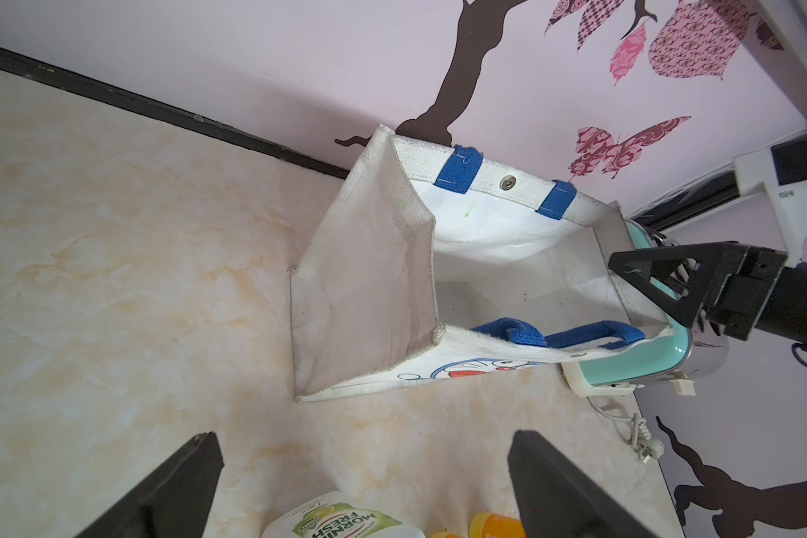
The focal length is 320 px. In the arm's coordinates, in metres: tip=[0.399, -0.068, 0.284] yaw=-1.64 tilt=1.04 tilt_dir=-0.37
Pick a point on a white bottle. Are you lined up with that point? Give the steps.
White bottle: pixel (328, 533)
Spot straight below the gripper: (238, 457)
Offset right in the image ≈ 0.058 m
Offset up in the image ≈ -0.046 m
Image right, in the arm's axes = (cos(yaw), sin(yaw)) = (cos(-1.64), sin(-1.64)) = (-0.069, -0.998)
Image up, in the arm's axes = (-sin(yaw), cos(yaw)) = (0.998, -0.069)
Move = offset right * image right + offset up * image up = 0.058 * (-0.069, -0.998) + (-0.046) * (0.998, -0.069) = (-0.050, -0.055) m
New position = tip + move = (0.399, -0.068) + (-0.050, -0.055) = (0.349, -0.123) m
Distance to move = sqrt((-0.050)^2 + (-0.055)^2) = 0.074 m
Lined up (within 0.02 m)? 0.074 >= 0.02, so no
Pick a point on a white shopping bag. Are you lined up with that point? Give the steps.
White shopping bag: pixel (452, 245)
Spot straight below the gripper: (238, 457)
Offset right in the image ≈ 0.183 m
Offset up in the image ≈ 0.200 m
Image right, in the arm's axes = (cos(yaw), sin(yaw)) = (cos(-1.64), sin(-1.64)) = (-0.069, -0.998)
Image up, in the arm's axes = (-sin(yaw), cos(yaw)) = (0.998, -0.069)
Move = offset right * image right + offset up * image up = 0.183 * (-0.069, -0.998) + 0.200 * (0.998, -0.069) = (0.187, -0.196) m
New position = tip + move = (0.399, -0.068) + (0.187, -0.196) = (0.586, -0.264) m
Distance to move = sqrt(0.187^2 + (-0.196)^2) = 0.271 m
Lined up (within 0.02 m)? 0.271 >= 0.02, so no
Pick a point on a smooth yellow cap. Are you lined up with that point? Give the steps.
Smooth yellow cap: pixel (477, 525)
Spot straight below the gripper: (238, 457)
Offset right in the image ≈ 0.286 m
Offset up in the image ≈ -0.068 m
Image right, in the arm's axes = (cos(yaw), sin(yaw)) = (cos(-1.64), sin(-1.64)) = (-0.069, -0.998)
Image up, in the arm's axes = (-sin(yaw), cos(yaw)) = (0.998, -0.069)
Move = offset right * image right + offset up * image up = 0.286 * (-0.069, -0.998) + (-0.068) * (0.998, -0.069) = (-0.088, -0.281) m
New position = tip + move = (0.399, -0.068) + (-0.088, -0.281) = (0.311, -0.349) m
Distance to move = sqrt((-0.088)^2 + (-0.281)^2) = 0.294 m
Lined up (within 0.02 m)? 0.294 >= 0.02, so no
